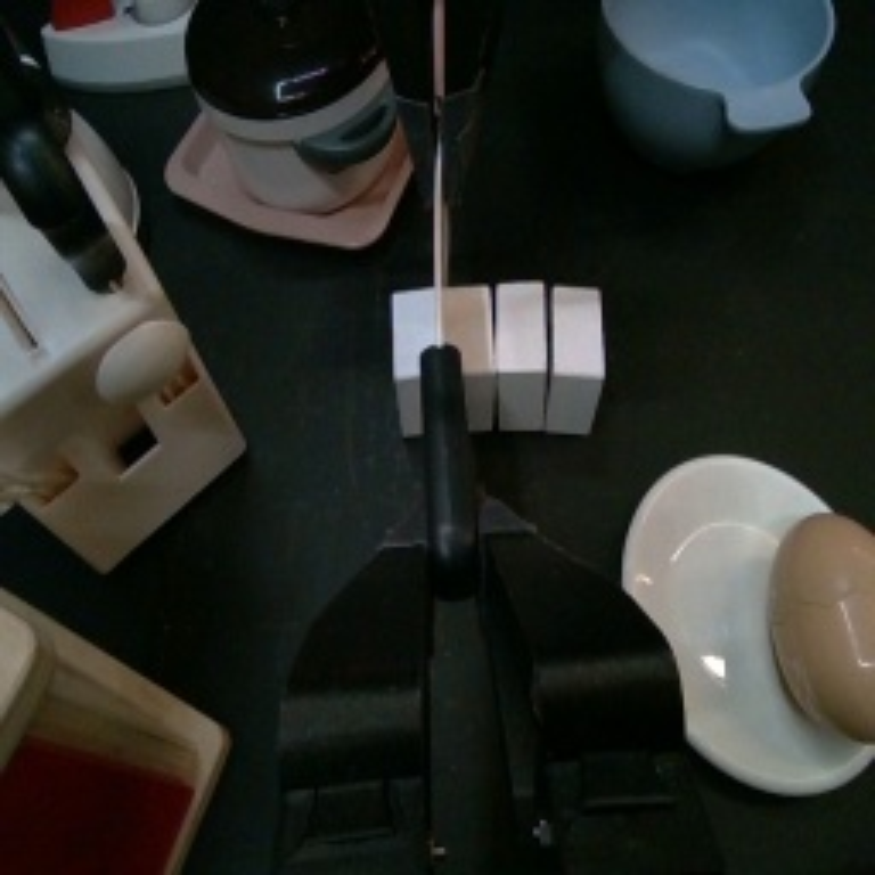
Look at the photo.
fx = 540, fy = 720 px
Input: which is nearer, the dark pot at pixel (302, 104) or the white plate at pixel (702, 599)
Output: The white plate.
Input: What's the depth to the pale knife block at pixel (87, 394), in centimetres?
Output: 14.8 centimetres.
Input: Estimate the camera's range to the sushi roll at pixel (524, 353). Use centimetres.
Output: 19.8 centimetres.
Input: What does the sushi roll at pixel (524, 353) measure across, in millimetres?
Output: 18 millimetres.
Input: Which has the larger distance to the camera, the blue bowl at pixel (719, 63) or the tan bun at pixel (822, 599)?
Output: The blue bowl.
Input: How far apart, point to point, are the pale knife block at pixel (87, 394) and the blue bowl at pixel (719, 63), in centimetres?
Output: 33.3 centimetres.
